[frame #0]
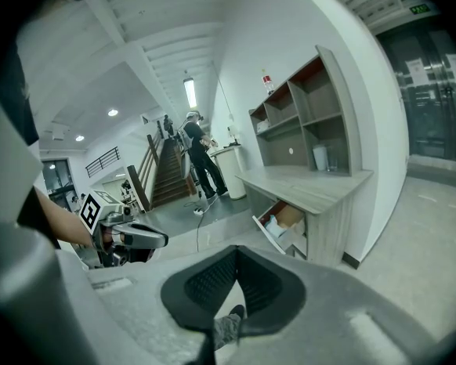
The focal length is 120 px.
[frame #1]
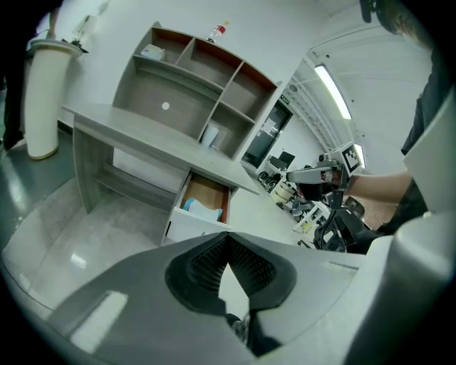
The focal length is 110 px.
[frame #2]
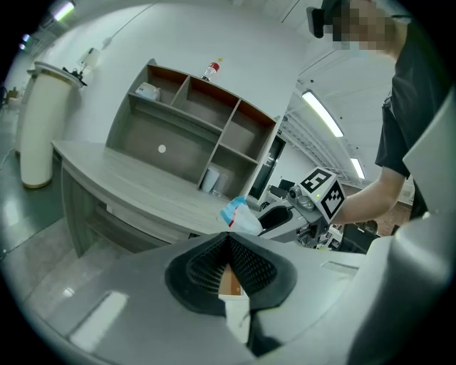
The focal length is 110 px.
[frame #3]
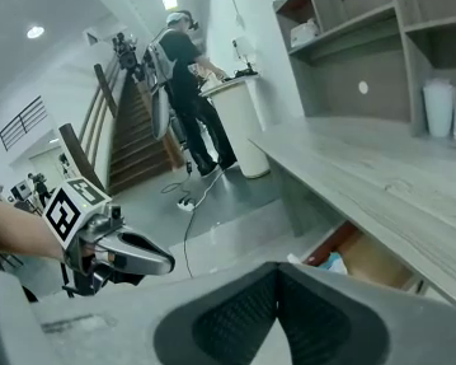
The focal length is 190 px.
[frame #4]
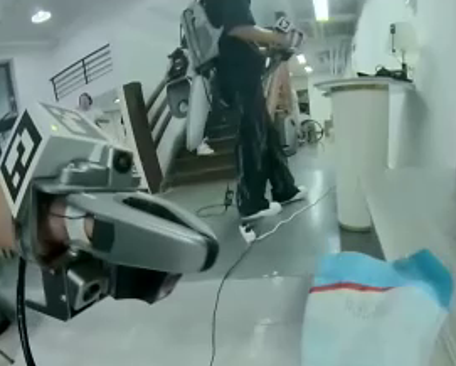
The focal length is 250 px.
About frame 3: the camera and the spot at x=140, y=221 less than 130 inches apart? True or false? true
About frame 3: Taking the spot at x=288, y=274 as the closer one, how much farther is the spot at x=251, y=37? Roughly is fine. 53 inches, approximately.
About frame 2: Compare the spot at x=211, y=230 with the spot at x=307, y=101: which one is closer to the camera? The nearer one is the spot at x=211, y=230.
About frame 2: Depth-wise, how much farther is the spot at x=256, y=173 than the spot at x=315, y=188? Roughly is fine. Just about 19 inches.
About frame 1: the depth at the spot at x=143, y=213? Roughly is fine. Depth: 30 inches.
